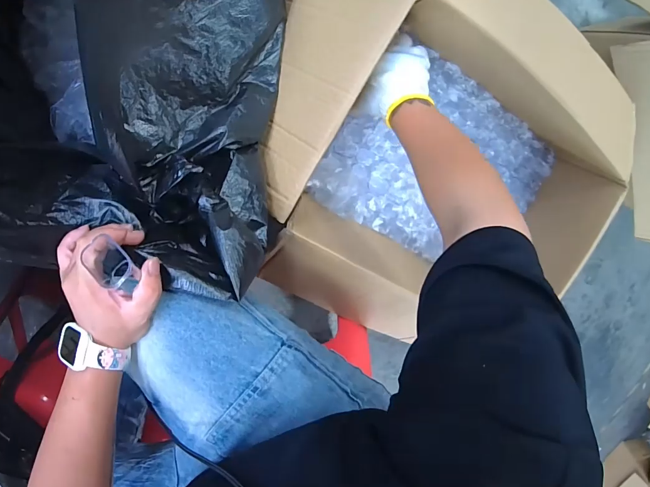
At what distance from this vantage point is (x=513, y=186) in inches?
28.63

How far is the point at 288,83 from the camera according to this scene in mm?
468

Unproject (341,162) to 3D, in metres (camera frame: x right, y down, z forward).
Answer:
(0.030, -0.144, 0.674)

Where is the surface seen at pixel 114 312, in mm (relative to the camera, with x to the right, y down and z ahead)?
(-185, 60, 301)

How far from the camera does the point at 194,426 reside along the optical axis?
0.378m

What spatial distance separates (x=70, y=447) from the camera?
0.258m

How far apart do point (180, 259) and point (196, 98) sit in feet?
0.630

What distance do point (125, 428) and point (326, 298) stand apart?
47.7 centimetres

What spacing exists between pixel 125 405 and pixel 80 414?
0.453 m

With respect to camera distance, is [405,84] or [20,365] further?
[20,365]

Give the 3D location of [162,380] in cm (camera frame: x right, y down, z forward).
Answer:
(-16.6, 14.2, 35.6)

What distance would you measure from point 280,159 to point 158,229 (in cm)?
17.8

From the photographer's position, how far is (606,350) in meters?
1.306

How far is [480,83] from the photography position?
2.060 feet

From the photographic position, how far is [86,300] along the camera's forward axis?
288mm

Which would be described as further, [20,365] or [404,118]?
[20,365]

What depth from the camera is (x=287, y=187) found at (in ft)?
1.560

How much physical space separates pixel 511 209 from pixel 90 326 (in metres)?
0.405

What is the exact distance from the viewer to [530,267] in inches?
10.94

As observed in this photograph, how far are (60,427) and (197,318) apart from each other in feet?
0.587
